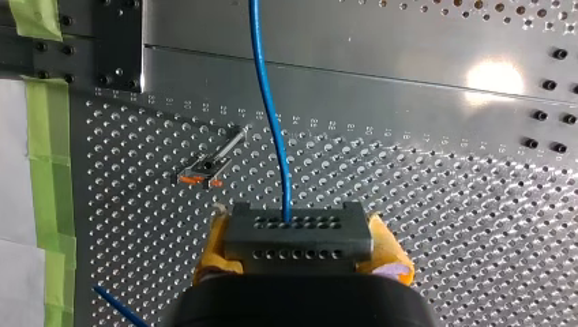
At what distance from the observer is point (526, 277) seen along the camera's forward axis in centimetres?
47.8

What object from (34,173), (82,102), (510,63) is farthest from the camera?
(34,173)

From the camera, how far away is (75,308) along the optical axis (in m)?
0.546

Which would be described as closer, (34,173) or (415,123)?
(415,123)

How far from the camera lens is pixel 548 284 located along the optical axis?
0.478 m

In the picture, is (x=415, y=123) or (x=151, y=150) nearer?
(x=415, y=123)

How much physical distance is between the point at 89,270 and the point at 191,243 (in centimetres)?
14.3

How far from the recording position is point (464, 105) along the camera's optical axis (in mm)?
424

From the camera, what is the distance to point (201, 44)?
428 mm

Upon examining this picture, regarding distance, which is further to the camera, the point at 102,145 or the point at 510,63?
the point at 102,145

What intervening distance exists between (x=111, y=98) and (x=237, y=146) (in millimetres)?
148

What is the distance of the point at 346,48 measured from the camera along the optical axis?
1.367 ft

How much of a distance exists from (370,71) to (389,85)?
0.080ft

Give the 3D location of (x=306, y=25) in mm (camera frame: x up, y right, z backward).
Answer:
(151, 15, -413)

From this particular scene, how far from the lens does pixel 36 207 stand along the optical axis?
0.504m

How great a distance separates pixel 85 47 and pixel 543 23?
463mm

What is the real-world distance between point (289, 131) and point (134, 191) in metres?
0.199

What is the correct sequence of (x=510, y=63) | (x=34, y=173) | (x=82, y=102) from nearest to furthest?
1. (x=510, y=63)
2. (x=82, y=102)
3. (x=34, y=173)

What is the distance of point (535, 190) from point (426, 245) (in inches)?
5.10

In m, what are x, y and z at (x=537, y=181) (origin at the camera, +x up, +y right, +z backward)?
(-0.007, 0.265, -0.442)

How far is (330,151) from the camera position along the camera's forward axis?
0.451 meters

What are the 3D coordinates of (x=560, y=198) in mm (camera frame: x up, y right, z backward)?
(-25, 292, -446)

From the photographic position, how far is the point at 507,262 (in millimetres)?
474
